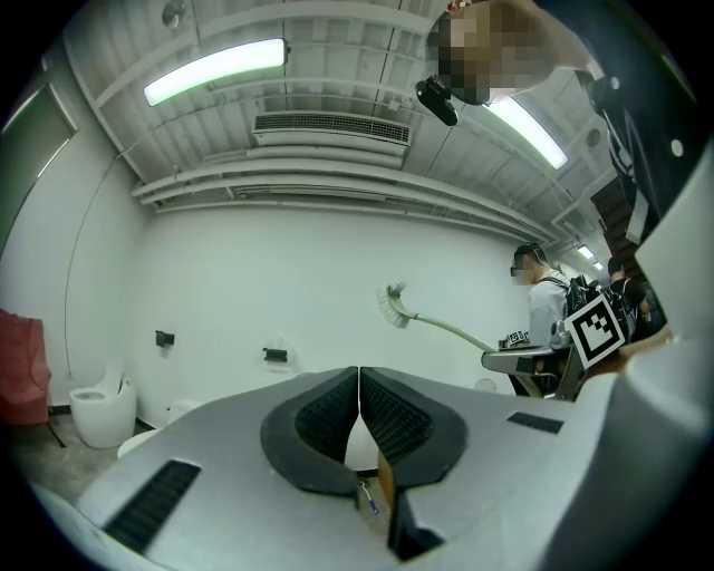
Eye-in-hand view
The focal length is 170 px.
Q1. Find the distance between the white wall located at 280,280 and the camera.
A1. approximately 1.38 meters

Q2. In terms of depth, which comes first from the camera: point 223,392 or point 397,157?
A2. point 223,392

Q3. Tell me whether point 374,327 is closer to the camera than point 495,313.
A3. yes

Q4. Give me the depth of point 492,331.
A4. approximately 1.55 meters

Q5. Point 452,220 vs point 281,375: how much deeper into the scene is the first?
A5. approximately 0.66 meters

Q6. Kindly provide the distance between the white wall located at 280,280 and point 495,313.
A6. approximately 2.33 meters

